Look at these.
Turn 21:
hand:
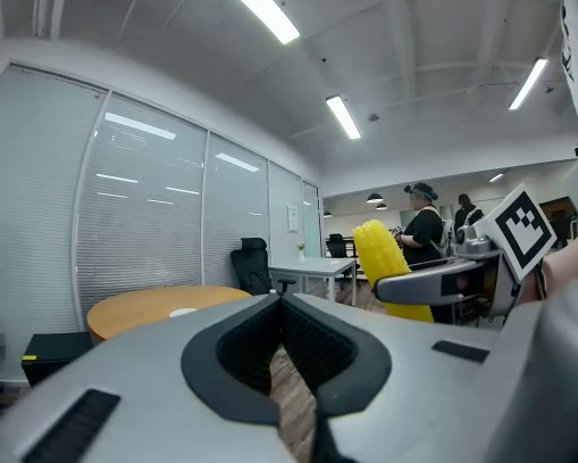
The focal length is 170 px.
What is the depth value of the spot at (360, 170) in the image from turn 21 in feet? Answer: 12.2 feet
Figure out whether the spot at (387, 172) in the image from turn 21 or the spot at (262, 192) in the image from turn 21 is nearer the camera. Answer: The spot at (262, 192) in the image from turn 21
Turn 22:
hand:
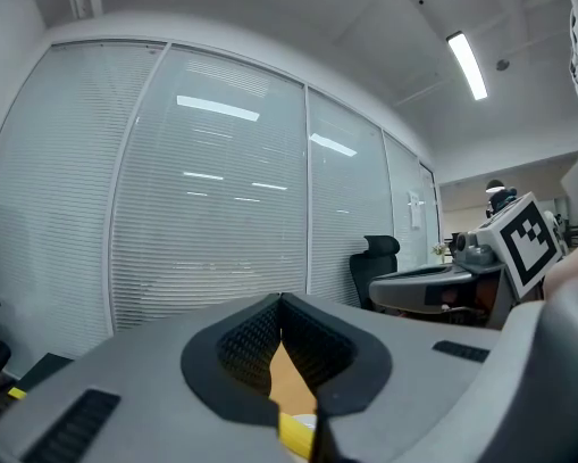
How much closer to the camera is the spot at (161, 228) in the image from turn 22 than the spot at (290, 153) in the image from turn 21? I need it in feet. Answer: 7.7 feet
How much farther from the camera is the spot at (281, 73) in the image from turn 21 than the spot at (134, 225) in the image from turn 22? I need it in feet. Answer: 4.4 feet
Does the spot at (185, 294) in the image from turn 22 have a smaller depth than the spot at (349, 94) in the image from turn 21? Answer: Yes
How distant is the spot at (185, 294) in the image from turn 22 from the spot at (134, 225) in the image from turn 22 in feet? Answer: 1.3 feet
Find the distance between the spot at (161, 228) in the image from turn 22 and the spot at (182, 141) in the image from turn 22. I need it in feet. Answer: 1.5 feet
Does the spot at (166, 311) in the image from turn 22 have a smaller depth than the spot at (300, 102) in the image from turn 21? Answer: Yes
